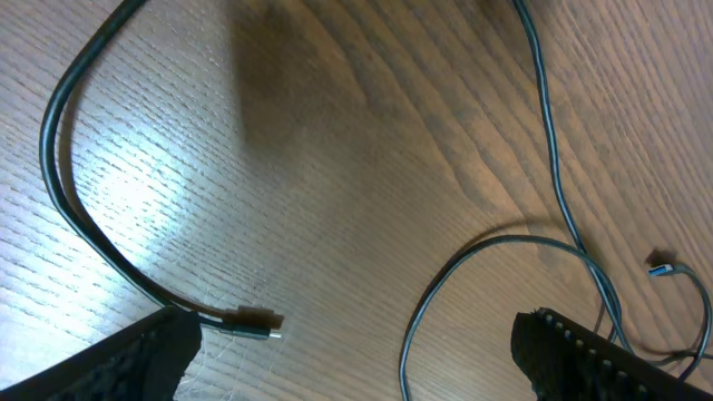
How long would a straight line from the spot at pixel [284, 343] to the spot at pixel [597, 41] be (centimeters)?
Roughly 25.0 cm.

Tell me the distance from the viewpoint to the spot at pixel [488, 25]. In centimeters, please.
Roughly 18.1 cm.

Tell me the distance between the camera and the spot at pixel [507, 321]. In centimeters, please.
Roughly 26.3 cm.

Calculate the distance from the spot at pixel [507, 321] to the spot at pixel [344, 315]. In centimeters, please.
Roughly 12.6 cm.

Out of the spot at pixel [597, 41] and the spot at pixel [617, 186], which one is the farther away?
The spot at pixel [617, 186].

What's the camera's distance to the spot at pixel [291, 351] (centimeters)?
Roughly 21.9 cm.

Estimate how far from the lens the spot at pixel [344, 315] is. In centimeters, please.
Roughly 22.1 cm.

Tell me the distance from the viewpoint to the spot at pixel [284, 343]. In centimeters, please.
Roughly 21.6 cm.

